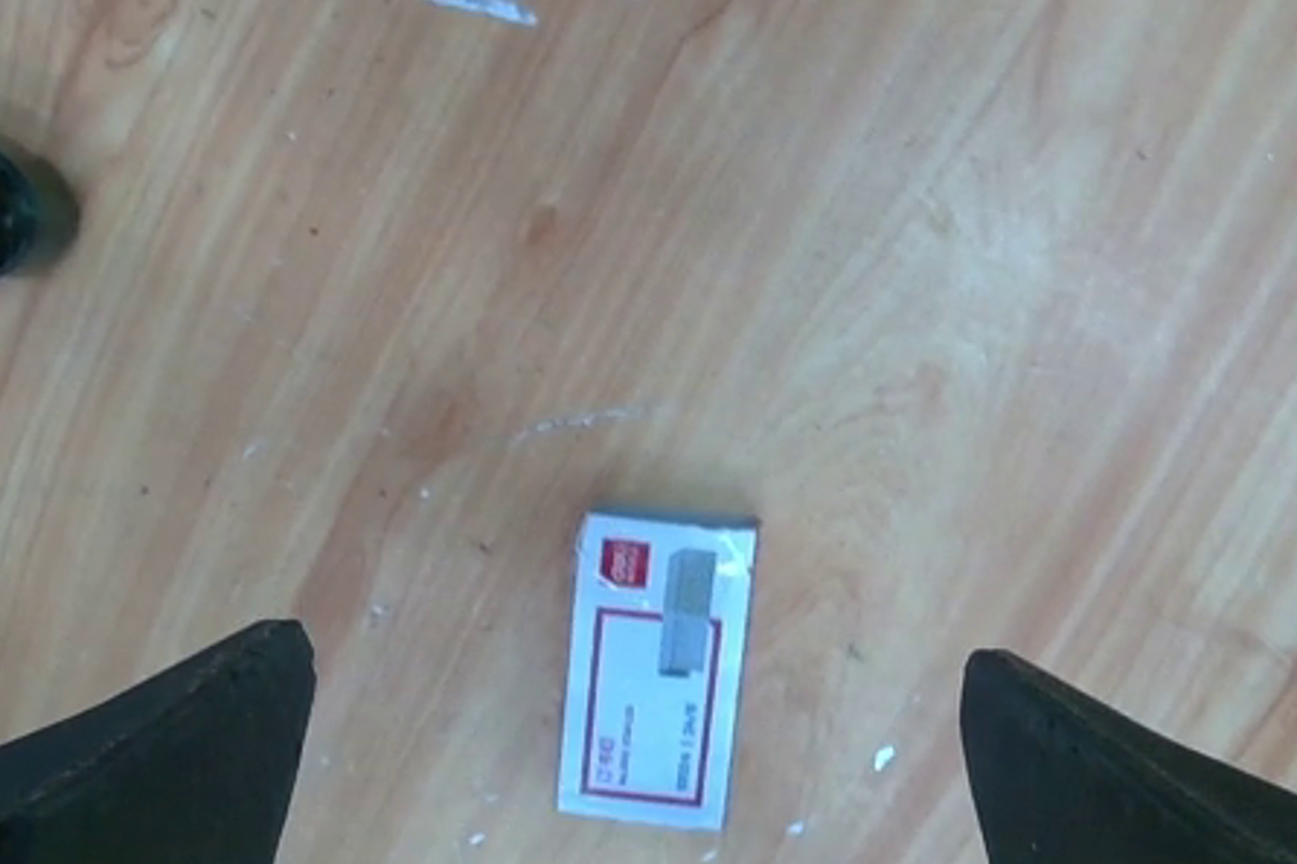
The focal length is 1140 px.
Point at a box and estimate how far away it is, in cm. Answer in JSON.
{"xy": [664, 586], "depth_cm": 23.9}
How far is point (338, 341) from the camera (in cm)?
25.0
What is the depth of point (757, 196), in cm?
24.1
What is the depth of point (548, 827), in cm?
26.7
